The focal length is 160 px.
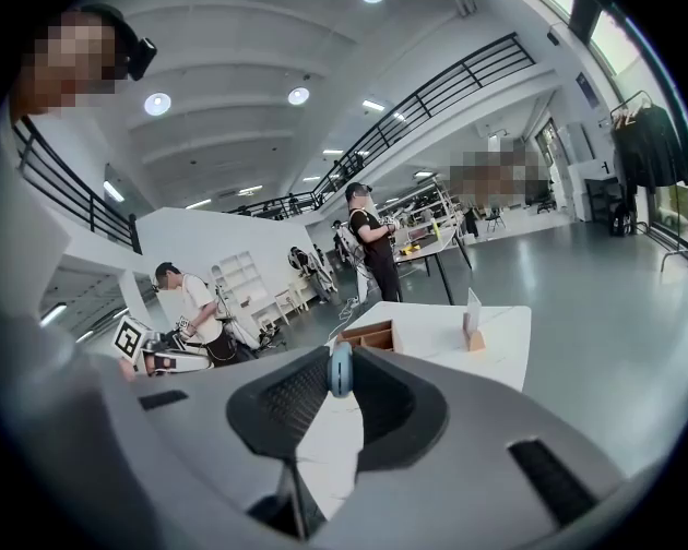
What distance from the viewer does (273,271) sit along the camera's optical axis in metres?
3.910

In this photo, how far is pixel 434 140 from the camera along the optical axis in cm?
253.7

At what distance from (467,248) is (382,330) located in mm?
3727

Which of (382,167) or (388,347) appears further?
(382,167)

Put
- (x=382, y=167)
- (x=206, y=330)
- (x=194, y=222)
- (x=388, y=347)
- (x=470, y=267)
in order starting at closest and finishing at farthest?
(x=388, y=347)
(x=206, y=330)
(x=470, y=267)
(x=194, y=222)
(x=382, y=167)

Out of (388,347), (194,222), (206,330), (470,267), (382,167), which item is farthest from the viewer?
(382,167)

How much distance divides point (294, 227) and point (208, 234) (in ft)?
7.248

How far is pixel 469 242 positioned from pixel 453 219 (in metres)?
0.738

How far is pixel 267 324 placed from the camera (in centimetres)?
354.5

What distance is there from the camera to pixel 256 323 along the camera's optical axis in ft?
11.154

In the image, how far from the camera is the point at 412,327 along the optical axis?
0.584 m

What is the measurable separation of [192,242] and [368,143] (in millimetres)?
5057

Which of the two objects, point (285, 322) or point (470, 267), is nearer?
point (470, 267)

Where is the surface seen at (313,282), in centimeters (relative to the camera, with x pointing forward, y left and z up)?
(394.7, 72.5, -17.3)

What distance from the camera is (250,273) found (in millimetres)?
3550

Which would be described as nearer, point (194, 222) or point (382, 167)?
point (194, 222)

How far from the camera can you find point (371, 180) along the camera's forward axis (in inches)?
163.89

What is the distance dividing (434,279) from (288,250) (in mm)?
3487

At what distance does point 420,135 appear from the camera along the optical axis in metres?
2.613

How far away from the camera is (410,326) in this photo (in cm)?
59.7

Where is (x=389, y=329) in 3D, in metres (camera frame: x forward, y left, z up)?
(0.505, -0.144, -0.173)

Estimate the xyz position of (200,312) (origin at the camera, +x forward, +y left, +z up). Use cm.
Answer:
(121.6, 130.9, -35.4)

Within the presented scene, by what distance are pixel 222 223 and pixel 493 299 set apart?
16.351ft
